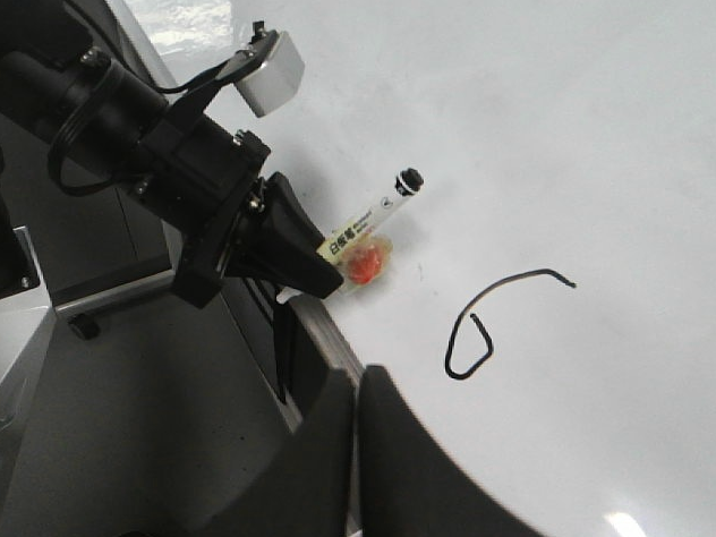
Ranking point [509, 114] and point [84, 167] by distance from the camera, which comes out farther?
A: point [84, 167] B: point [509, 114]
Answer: B
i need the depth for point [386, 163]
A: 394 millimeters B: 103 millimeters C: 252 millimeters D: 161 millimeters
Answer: A
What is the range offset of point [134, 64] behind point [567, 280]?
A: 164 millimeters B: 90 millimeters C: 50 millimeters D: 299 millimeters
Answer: D
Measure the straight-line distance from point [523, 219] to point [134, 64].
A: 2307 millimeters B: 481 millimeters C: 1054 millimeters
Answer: B
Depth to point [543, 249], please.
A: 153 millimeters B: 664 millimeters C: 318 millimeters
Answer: C
